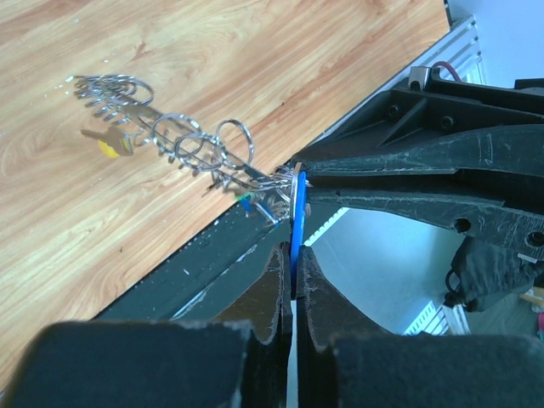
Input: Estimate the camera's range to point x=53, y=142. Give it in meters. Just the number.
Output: 0.370
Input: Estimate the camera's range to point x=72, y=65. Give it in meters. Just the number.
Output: 0.366
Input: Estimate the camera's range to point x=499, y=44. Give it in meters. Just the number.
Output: 0.661
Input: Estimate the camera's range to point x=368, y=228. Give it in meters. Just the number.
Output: 0.622
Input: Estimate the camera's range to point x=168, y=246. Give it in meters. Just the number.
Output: 0.450
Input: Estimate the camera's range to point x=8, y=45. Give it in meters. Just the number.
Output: 0.339
